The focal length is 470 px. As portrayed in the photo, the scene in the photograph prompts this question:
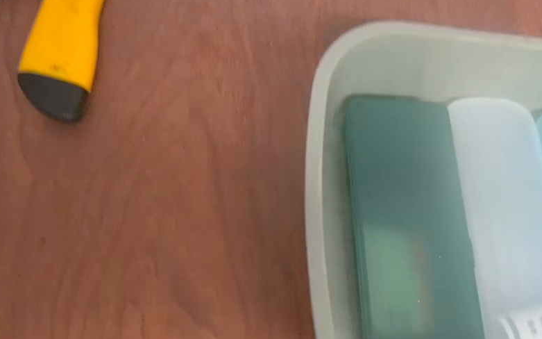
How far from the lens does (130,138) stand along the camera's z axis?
31.9cm

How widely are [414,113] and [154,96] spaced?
0.164m

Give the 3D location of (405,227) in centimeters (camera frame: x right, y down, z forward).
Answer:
(8.0, 3.2, 26.8)

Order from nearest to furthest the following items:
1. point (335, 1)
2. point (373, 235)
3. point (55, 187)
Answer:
1. point (373, 235)
2. point (55, 187)
3. point (335, 1)

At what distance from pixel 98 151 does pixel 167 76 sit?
6.2 centimetres

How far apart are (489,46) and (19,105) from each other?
0.928 feet

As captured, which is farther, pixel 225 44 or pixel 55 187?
pixel 225 44

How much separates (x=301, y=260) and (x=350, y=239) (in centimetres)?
3.3

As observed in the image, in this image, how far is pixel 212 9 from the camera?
365 mm

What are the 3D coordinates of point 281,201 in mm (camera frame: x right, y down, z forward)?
(9, 20, 304)

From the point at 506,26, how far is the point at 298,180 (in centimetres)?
23.2

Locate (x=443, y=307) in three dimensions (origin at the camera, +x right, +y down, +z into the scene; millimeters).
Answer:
(97, 74, 247)

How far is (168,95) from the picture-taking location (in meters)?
0.333

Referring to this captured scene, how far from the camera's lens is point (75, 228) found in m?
0.294

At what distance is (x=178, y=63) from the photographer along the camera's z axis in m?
0.344

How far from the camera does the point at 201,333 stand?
268mm

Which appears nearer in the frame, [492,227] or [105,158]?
[492,227]

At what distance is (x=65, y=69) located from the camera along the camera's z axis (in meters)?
0.317

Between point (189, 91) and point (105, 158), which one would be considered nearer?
point (105, 158)

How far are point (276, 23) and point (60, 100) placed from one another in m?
0.145

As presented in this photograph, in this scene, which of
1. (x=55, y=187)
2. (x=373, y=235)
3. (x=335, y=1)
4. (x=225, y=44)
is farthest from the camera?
(x=335, y=1)

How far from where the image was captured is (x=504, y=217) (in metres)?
0.287

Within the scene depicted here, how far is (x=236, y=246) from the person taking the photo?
0.953 feet
